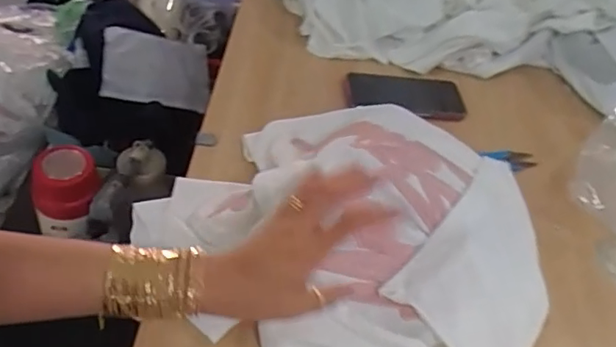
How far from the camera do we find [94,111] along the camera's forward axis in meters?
0.937

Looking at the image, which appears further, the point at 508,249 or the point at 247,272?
the point at 508,249

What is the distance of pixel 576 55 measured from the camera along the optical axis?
81.3 cm

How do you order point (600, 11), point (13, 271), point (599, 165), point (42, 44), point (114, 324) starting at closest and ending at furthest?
point (13, 271) < point (599, 165) < point (600, 11) < point (114, 324) < point (42, 44)

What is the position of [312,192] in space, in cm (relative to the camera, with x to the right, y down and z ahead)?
(0.3, 1.5, 42.8)

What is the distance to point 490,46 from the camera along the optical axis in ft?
2.666

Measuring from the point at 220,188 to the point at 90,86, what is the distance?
477 millimetres

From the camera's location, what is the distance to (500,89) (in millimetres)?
805

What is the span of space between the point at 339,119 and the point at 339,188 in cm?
24.9

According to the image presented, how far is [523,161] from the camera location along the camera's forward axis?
0.712 metres

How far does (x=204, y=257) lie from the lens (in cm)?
41.6

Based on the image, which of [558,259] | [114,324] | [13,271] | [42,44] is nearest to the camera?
[13,271]

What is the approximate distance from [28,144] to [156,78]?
49.5cm

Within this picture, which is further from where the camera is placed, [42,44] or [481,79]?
[42,44]

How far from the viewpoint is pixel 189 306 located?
0.406 m

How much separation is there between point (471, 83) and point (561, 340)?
1.297 feet

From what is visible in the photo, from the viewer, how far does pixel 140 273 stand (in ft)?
1.320

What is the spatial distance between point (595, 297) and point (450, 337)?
0.195 meters

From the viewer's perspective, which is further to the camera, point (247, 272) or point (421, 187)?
point (421, 187)

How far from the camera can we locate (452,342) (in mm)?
489

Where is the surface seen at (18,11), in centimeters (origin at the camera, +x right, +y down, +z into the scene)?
(-87.2, -48.7, 165.5)

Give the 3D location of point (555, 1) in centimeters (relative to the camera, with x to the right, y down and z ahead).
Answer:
(35.2, -24.5, 78.3)

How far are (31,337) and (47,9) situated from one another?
99.1 cm
